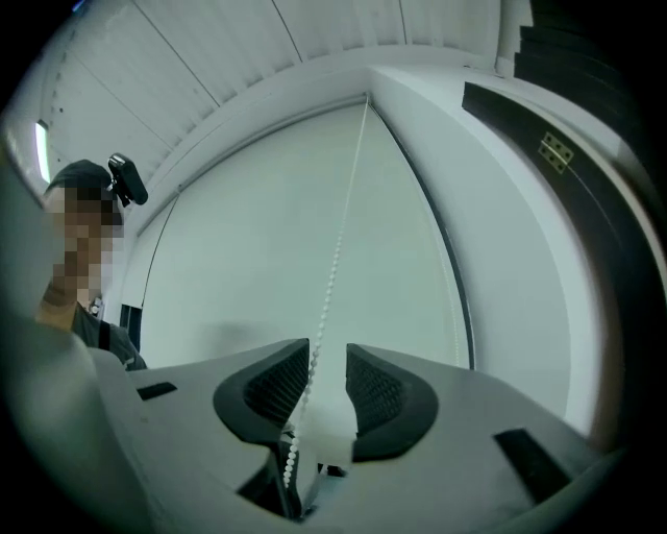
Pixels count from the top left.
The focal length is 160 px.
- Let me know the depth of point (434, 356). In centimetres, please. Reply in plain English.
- Along the camera's viewing axis, point (434, 356) is 25.5 centimetres out.
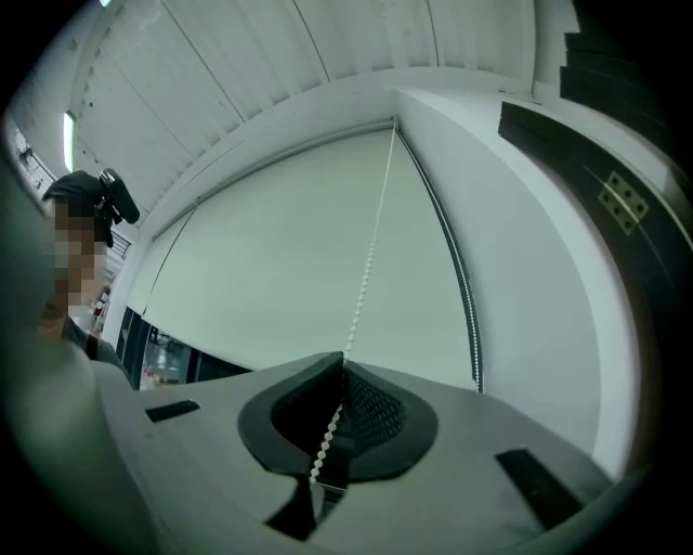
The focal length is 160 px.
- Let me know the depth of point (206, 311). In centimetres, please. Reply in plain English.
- Along the camera's viewing axis, point (206, 311) is 45.6 centimetres out.
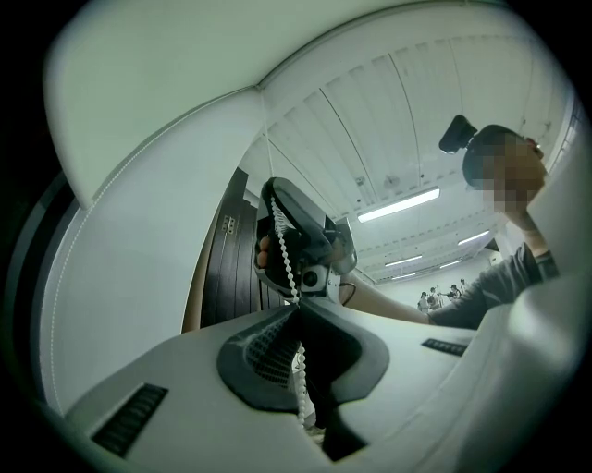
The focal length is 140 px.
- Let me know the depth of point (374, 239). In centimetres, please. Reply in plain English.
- Along the camera's viewing axis, point (374, 239) is 323.1 centimetres out.
